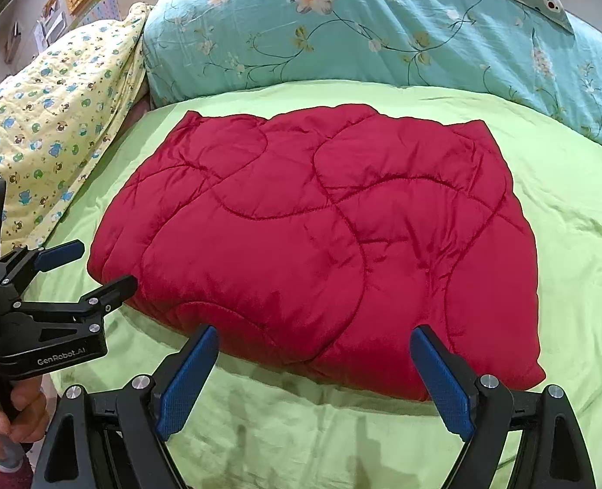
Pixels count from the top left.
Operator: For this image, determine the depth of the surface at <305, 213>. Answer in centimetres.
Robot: Approximately 21 centimetres.
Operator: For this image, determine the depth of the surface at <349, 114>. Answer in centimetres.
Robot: Approximately 29 centimetres.
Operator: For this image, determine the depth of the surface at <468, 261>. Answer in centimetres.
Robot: Approximately 17 centimetres.
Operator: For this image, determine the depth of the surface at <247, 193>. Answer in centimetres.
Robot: Approximately 24 centimetres.
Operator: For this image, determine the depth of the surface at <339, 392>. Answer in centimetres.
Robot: Approximately 21 centimetres.
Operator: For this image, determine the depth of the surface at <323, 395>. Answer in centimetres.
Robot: Approximately 21 centimetres.
